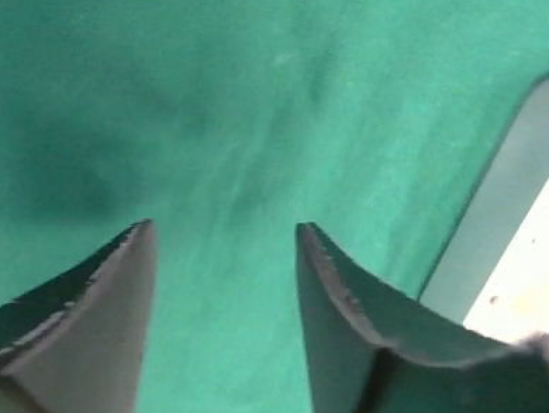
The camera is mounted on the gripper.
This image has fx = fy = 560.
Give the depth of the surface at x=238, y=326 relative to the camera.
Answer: 23 cm or so.
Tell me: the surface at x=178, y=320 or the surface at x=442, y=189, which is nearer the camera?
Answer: The surface at x=178, y=320 sits closer.
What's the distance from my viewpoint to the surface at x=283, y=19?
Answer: Its depth is about 15 cm.
